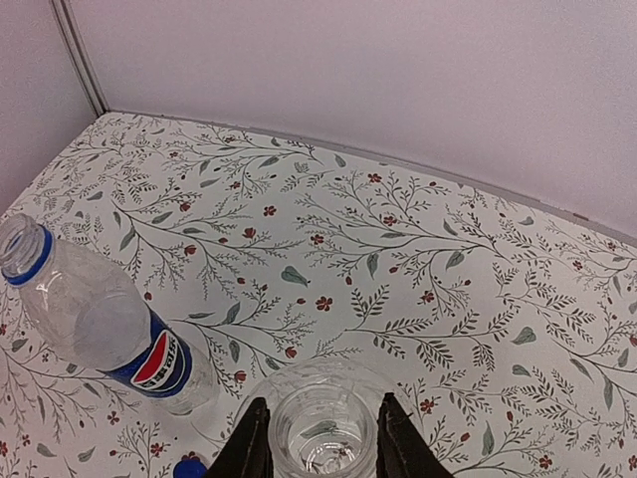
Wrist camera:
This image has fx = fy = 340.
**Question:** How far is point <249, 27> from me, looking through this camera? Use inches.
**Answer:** 15.8 in

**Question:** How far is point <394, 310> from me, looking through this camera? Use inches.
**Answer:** 13.0 in

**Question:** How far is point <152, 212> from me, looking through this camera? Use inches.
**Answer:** 16.6 in

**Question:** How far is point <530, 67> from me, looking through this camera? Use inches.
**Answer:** 12.0 in

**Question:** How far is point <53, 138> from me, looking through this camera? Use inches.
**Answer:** 21.9 in

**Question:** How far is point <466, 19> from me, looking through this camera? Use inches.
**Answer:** 11.7 in

